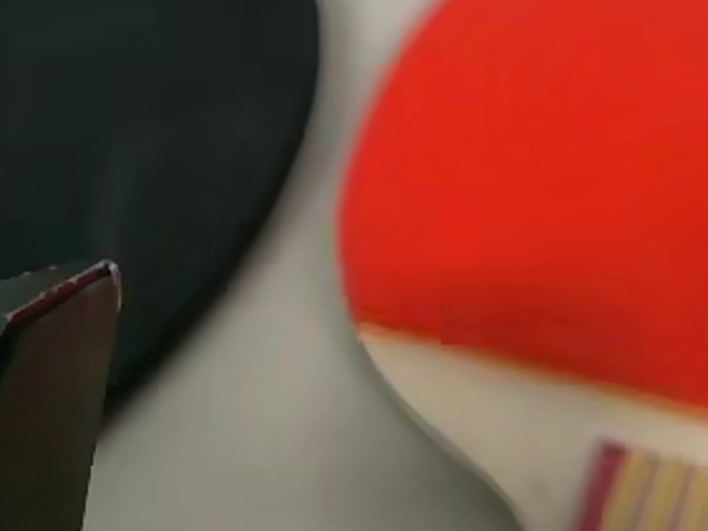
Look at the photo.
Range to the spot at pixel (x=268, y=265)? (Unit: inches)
7.9 in
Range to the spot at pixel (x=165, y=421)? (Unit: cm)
18.4 cm
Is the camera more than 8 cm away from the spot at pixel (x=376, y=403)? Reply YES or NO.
YES
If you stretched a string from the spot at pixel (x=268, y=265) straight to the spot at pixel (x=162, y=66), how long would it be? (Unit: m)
0.061 m
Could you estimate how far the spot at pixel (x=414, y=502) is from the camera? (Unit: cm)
16.7 cm
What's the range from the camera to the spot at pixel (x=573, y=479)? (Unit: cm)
15.0 cm
